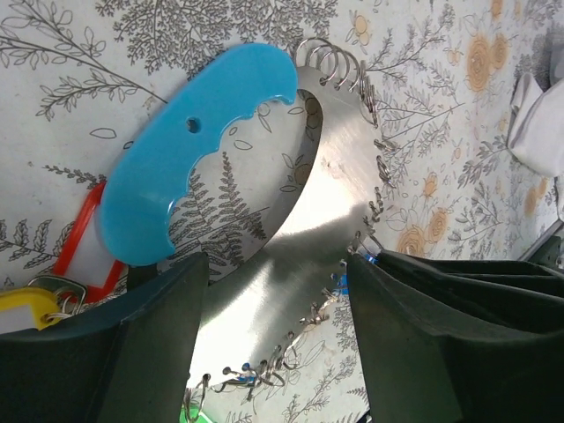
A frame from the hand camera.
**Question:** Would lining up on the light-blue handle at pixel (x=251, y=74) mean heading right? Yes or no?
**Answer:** no

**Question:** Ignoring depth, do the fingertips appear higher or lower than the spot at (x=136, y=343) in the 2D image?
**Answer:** higher

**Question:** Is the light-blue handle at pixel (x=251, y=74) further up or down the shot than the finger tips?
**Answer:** up

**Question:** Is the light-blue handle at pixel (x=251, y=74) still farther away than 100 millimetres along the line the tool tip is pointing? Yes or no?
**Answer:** no

